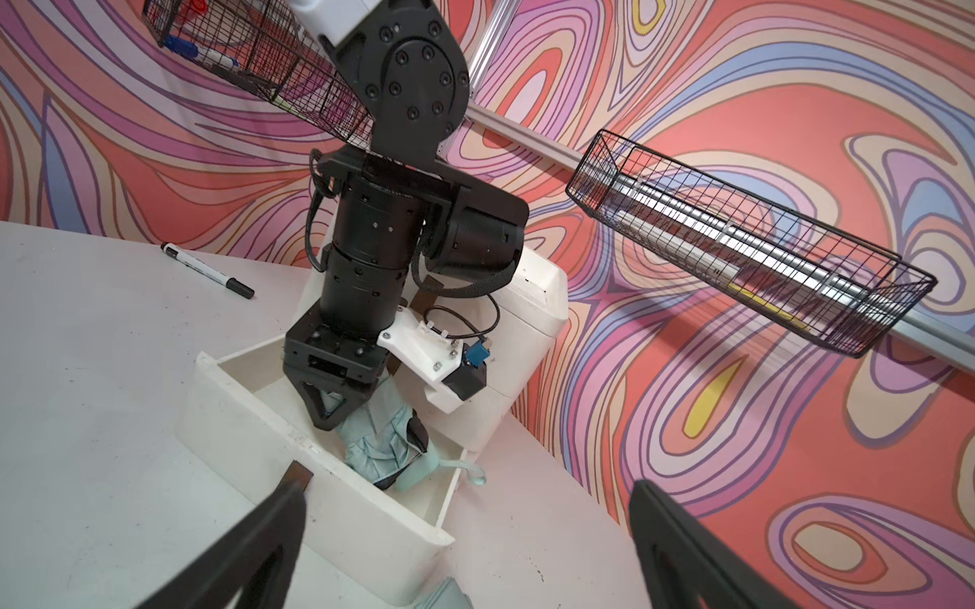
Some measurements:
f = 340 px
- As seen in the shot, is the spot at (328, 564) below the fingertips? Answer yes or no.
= yes
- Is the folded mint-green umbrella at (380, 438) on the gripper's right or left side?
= left
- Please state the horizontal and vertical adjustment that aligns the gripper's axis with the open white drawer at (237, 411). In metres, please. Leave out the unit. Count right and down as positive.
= (-0.197, 0.115)
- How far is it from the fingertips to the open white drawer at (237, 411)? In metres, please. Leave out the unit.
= 0.275
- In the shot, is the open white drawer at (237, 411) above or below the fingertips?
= above
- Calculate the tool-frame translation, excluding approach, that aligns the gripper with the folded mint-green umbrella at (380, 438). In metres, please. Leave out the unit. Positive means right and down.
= (-0.091, 0.171)
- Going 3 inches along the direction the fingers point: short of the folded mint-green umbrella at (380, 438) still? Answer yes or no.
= yes
